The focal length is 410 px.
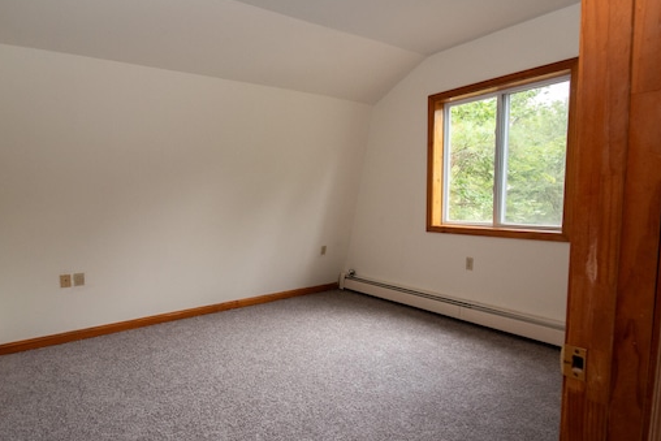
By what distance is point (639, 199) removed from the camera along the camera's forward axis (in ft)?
1.82

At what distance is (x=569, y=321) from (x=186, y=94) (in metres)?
3.12

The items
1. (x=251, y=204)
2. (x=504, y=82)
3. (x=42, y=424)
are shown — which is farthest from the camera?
(x=251, y=204)

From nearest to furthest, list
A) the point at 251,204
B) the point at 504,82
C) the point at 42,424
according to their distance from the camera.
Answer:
1. the point at 42,424
2. the point at 504,82
3. the point at 251,204

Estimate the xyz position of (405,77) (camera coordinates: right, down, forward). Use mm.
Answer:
(712, -1361, 4005)

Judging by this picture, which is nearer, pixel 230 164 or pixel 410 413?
pixel 410 413

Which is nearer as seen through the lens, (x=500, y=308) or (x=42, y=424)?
(x=42, y=424)

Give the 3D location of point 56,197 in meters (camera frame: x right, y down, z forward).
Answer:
(-1.94, -0.16, 2.89)

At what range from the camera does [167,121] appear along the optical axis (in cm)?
315

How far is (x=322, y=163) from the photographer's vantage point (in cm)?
422

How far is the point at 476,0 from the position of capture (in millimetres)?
2711

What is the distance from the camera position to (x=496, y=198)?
3493 mm

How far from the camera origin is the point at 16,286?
9.44ft

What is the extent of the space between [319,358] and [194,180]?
1.80 meters

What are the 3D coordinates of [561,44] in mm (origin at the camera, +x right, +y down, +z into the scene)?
(1592, -1206, 2914)

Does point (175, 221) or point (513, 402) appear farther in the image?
point (175, 221)

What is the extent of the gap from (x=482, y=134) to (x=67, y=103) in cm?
319

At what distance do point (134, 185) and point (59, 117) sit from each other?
67 cm

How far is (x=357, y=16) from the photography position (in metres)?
2.82

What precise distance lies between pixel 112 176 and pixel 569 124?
3310 mm

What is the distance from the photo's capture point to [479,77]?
3.41 m

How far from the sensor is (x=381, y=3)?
266 cm

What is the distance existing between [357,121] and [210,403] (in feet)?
10.1
